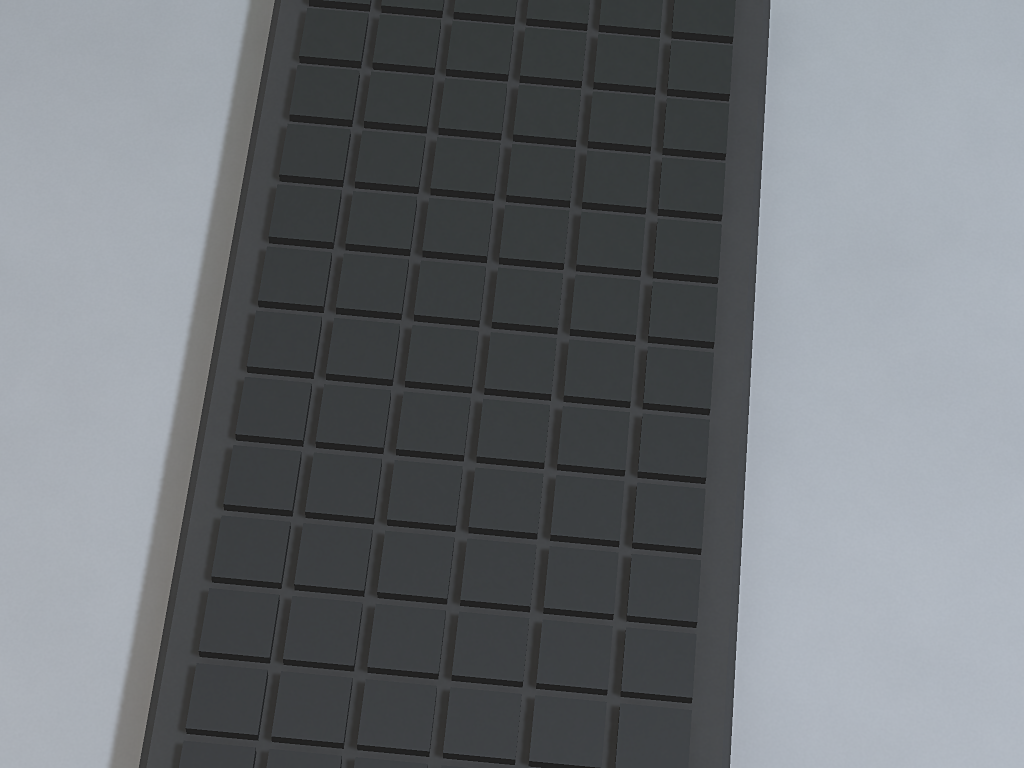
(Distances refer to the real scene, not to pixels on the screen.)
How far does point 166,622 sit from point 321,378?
0.073 metres

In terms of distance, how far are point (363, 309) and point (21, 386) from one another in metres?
0.086

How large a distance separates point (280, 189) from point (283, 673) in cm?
13.3

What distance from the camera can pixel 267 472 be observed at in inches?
25.25

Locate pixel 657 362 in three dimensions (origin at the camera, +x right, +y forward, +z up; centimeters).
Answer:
(3.5, 66.0, 0.5)

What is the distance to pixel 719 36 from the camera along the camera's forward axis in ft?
2.345

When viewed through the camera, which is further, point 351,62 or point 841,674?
point 351,62

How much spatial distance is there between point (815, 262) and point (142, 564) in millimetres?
187

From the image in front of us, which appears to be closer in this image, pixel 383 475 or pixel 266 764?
pixel 266 764

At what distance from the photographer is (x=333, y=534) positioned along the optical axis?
24.92 inches

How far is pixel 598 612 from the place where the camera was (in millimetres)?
624

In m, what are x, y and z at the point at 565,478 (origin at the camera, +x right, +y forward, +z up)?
(0.013, 0.643, -0.022)

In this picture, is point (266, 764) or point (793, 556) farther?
point (793, 556)

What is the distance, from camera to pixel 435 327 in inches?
26.14

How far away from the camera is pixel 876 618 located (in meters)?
0.645

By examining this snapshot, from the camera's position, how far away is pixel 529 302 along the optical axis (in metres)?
0.669

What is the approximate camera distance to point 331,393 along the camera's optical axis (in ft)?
2.143
